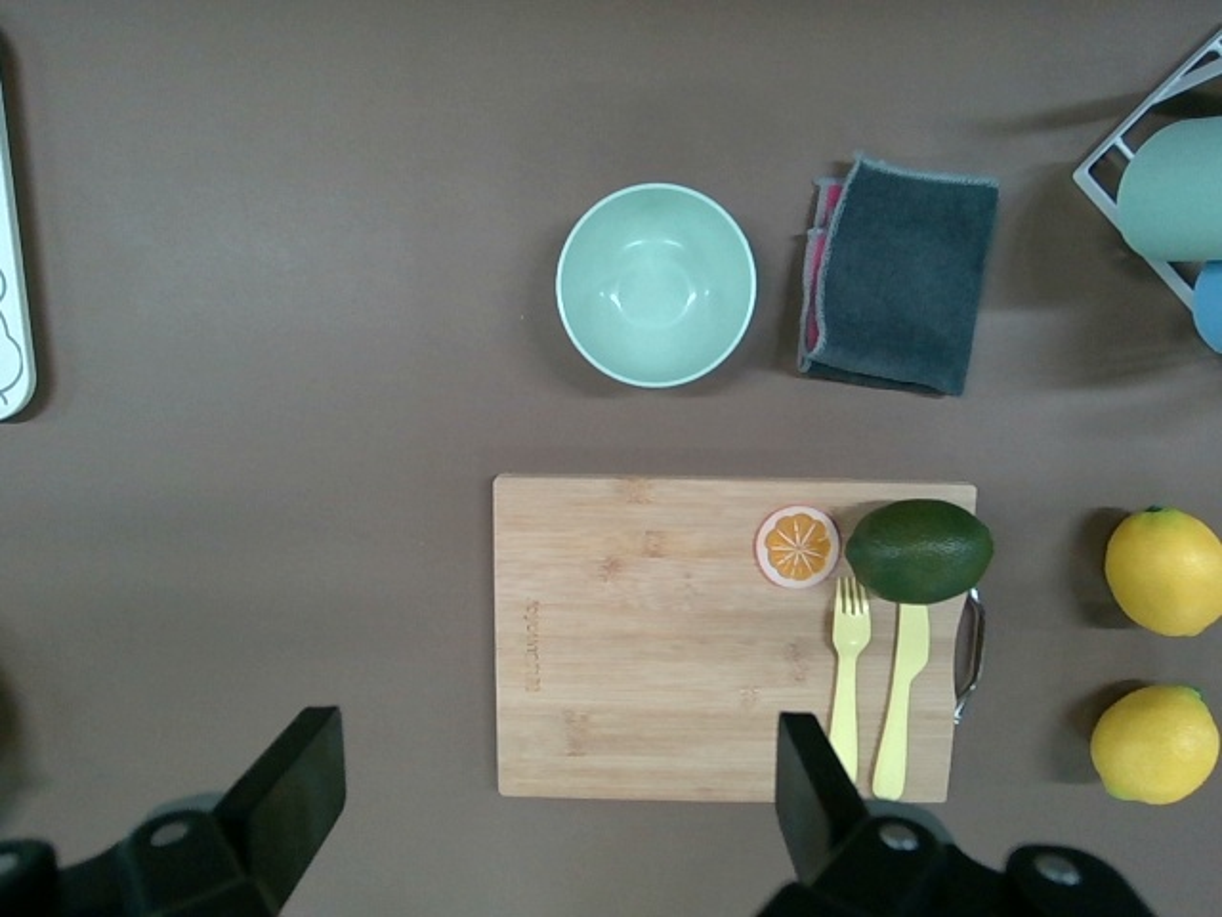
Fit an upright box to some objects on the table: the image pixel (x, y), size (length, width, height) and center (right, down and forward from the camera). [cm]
folded cloth: [894, 287]; [13.9, 11.4, 4.0]; [18.3, -11.6, 47.3] cm
mint green bowl: [655, 283]; [11.9, 11.8, 4.8]; [2.8, -10.7, 47.4] cm

